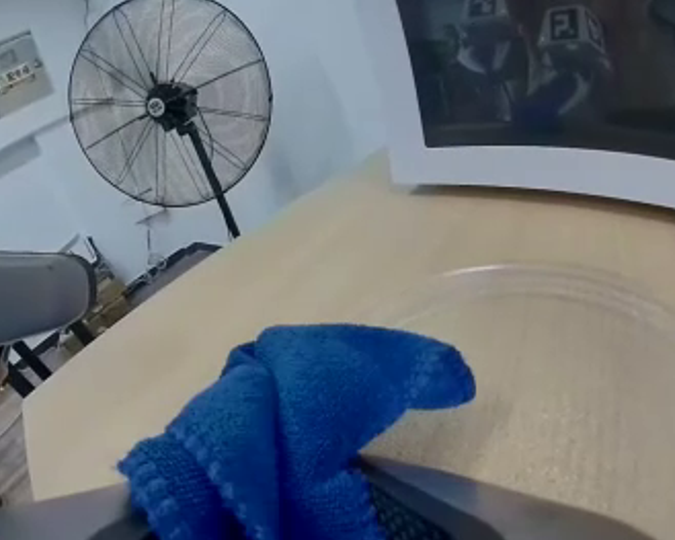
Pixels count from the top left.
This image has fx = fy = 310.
How far is the blue cloth at (286,450) away from point (122,417)? (in centimetres) No need to be exact.
15 centimetres
How much distance separates the camera from the blue cloth at (286,450)? (in centimetres) No need to be exact.
8 centimetres
What's the camera depth reading for point (331,454)? (in centimetres) No need to be exact.
8 centimetres
